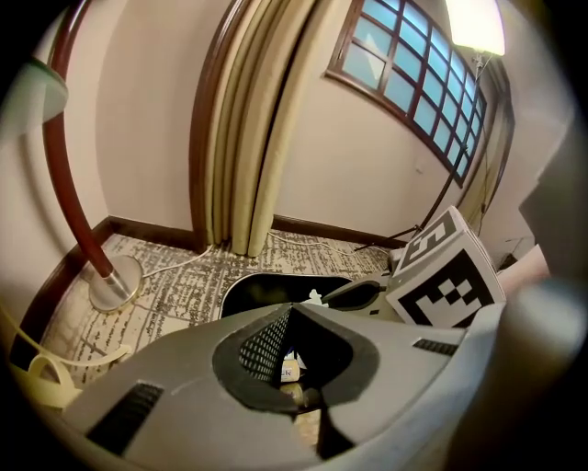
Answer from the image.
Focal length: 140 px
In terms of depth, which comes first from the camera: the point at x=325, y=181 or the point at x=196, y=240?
The point at x=196, y=240
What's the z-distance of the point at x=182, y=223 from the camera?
51.0 centimeters
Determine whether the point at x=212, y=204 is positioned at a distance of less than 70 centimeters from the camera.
Yes
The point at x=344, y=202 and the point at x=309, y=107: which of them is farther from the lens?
The point at x=344, y=202
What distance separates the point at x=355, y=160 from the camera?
70.6 centimeters
